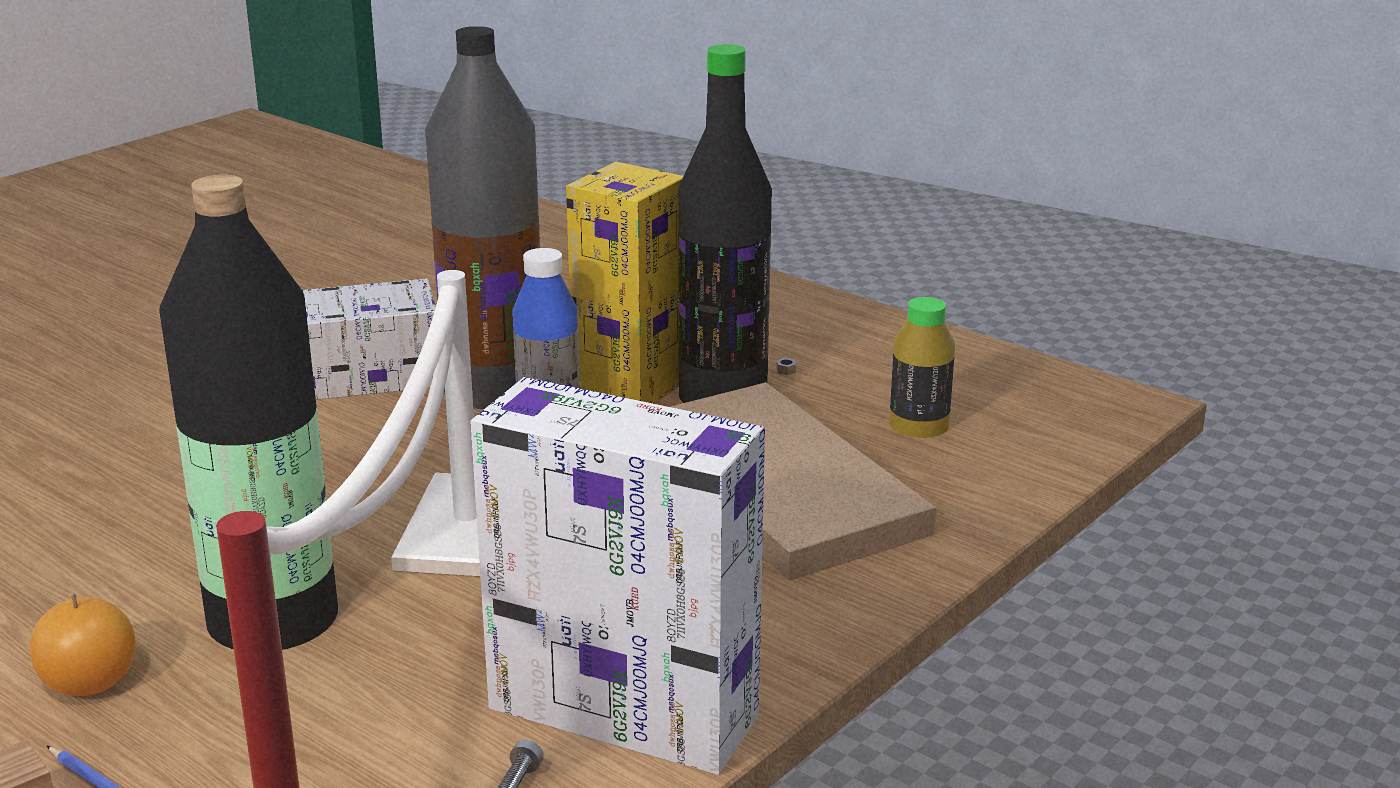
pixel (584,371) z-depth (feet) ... 4.8
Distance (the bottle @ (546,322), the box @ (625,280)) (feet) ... 0.3
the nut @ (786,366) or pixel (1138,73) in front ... nut @ (786,366)
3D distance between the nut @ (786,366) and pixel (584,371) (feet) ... 0.6
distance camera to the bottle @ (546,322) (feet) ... 4.5
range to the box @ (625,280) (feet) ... 4.6
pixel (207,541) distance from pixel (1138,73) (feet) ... 10.6
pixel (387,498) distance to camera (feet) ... 3.4
